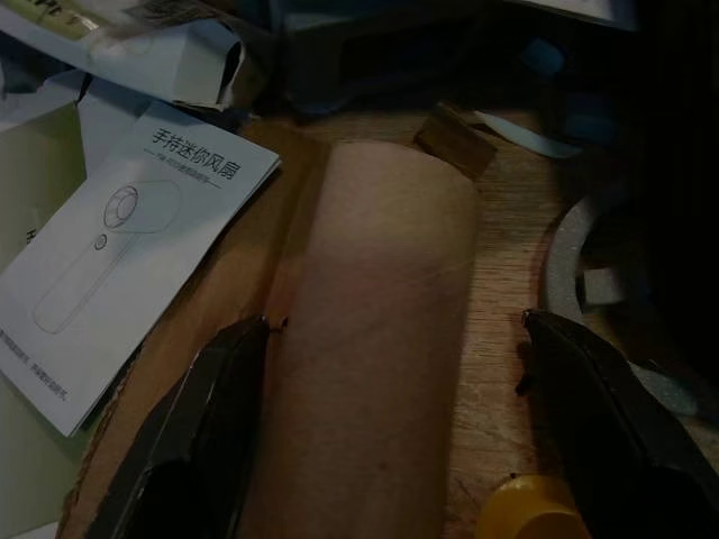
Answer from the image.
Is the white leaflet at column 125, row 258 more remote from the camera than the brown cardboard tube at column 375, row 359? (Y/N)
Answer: Y
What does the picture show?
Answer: A dimly lit, cluttered wooden surface with a tan cylindrical object between two dark gripper fingers, a white leaflet with Chinese text and a drawing of a handheld mini fan, some cardboard, and a yellow-orange round item at the bottom.
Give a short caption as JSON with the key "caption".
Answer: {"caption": "Dim view of a cluttered wooden surface with a tan cylinder between dark gripper fingers"}
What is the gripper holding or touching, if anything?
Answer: Possibly a tan cylinder between its fingers; contact unclear
